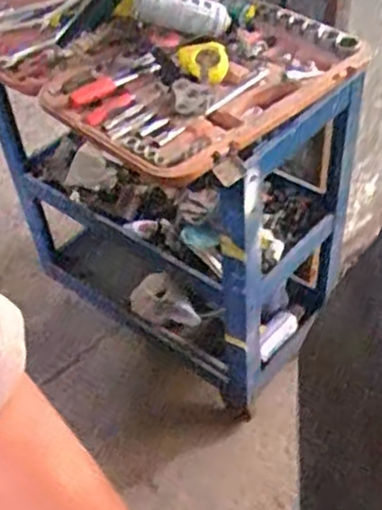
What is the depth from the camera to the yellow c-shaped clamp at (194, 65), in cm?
109.5
